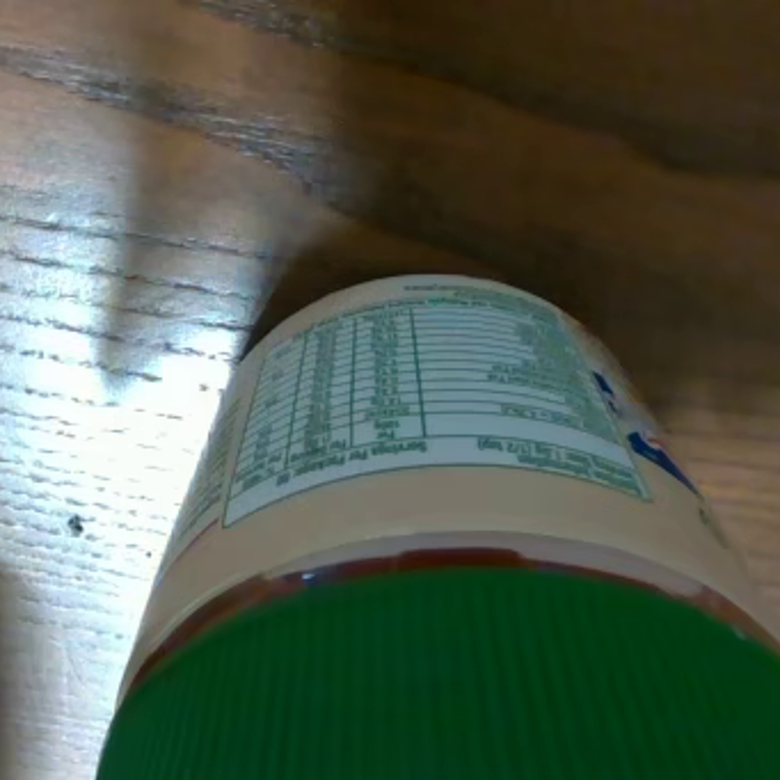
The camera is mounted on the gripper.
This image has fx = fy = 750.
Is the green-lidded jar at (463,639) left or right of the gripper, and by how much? 1.3 cm right
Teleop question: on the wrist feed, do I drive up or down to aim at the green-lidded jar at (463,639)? Up
